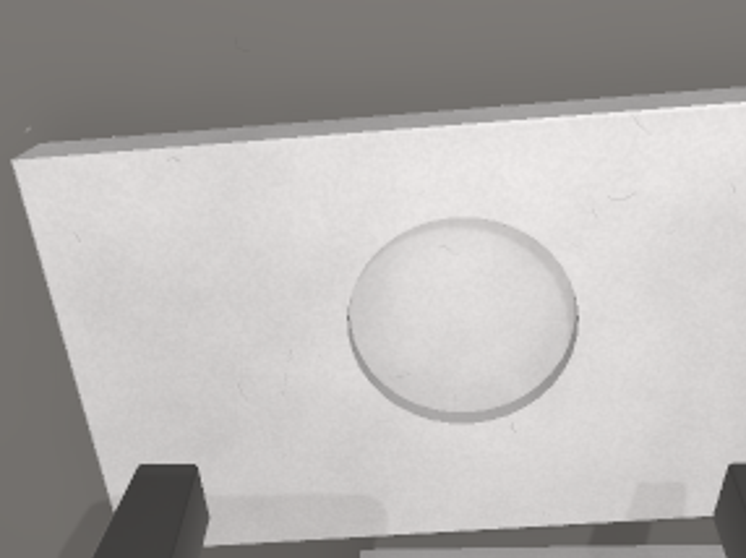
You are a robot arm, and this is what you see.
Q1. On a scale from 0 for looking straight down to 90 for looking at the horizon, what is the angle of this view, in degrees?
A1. 24

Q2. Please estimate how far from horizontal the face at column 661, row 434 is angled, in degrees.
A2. 0

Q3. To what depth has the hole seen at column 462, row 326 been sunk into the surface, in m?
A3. 0.004

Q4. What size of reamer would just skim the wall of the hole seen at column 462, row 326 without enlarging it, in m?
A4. 0.037

